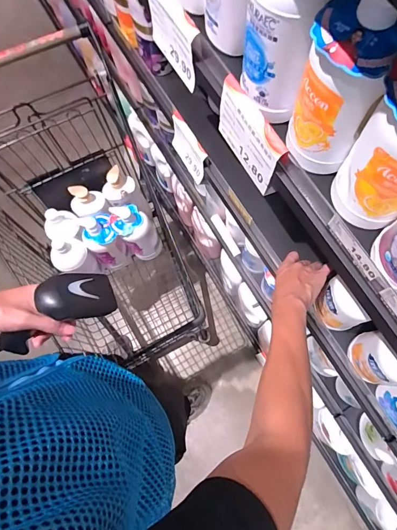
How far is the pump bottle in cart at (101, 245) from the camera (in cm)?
103.5
